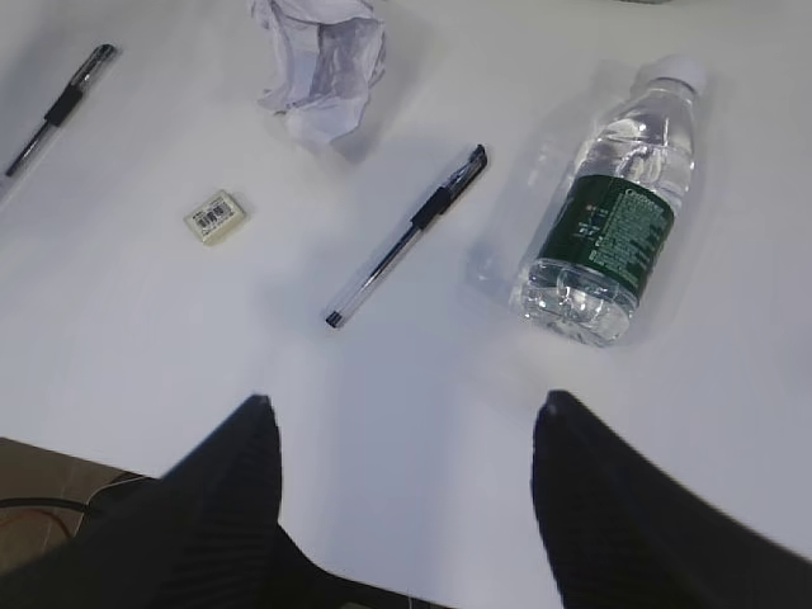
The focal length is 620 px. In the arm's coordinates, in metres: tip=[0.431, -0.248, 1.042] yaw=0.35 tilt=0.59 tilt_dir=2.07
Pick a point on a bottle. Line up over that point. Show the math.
Bottle: at (581, 291)
Spot straight below the gripper: (435, 386)
Error right in the picture ≈ 0.078 m
Error up in the picture ≈ 0.050 m
Picture right, in the arm's axes = (cos(yaw), sin(yaw)) = (cos(0.35), sin(0.35)) = (0.939, 0.343)
Picture up, in the arm's axes = (-sin(yaw), cos(yaw)) = (-0.343, 0.939)
Move = error right · picture right + error up · picture up = 0.078 · (0.939, 0.343) + 0.050 · (-0.343, 0.939) = (0.056, 0.074) m
Target = tip + move = (0.431, -0.248) + (0.056, 0.074) = (0.487, -0.174) m
Length of the move = √(0.056² + 0.074²) = 0.093 m
Lined up already (within 0.02 m)? 0.093 ≥ 0.02, so no
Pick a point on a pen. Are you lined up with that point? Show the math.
Pen: at (438, 203)
Spot straight below the gripper: (435, 386)
Error right in the picture ≈ 0.003 m
Error up in the picture ≈ 0.115 m
Picture right, in the arm's axes = (cos(yaw), sin(yaw)) = (cos(0.35), sin(0.35)) = (0.939, 0.343)
Picture up, in the arm's axes = (-sin(yaw), cos(yaw)) = (-0.343, 0.939)
Move = error right · picture right + error up · picture up = 0.003 · (0.939, 0.343) + 0.115 · (-0.343, 0.939) = (-0.037, 0.109) m
Target = tip + move = (0.431, -0.248) + (-0.037, 0.109) = (0.394, -0.139) m
Length of the move = √((-0.037)² + 0.109²) = 0.115 m
Lined up (within 0.02 m)? 0.115 ≥ 0.02, so no
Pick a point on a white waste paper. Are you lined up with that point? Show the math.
White waste paper: at (325, 41)
Spot straight below the gripper: (435, 386)
Error right in the picture ≈ -0.067 m
Error up in the picture ≈ 0.218 m
Picture right, in the arm's axes = (cos(yaw), sin(yaw)) = (cos(0.35), sin(0.35)) = (0.939, 0.343)
Picture up, in the arm's axes = (-sin(yaw), cos(yaw)) = (-0.343, 0.939)
Move = error right · picture right + error up · picture up = -0.067 · (0.939, 0.343) + 0.218 · (-0.343, 0.939) = (-0.138, 0.182) m
Target = tip + move = (0.431, -0.248) + (-0.138, 0.182) = (0.293, -0.066) m
Length of the move = √((-0.138)² + 0.182²) = 0.228 m
Lined up (within 0.02 m)? 0.228 ≥ 0.02, so no
